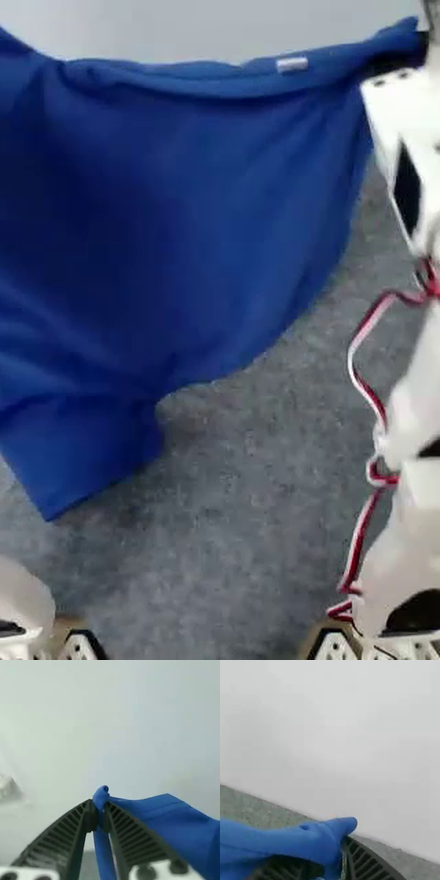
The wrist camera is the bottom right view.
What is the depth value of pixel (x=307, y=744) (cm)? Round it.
About 46 cm.
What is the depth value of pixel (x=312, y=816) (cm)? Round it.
About 53 cm.
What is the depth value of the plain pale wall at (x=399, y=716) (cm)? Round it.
About 40 cm.
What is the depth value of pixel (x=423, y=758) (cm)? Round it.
About 43 cm.
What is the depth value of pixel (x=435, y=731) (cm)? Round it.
About 40 cm.
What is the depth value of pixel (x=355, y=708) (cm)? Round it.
About 41 cm.
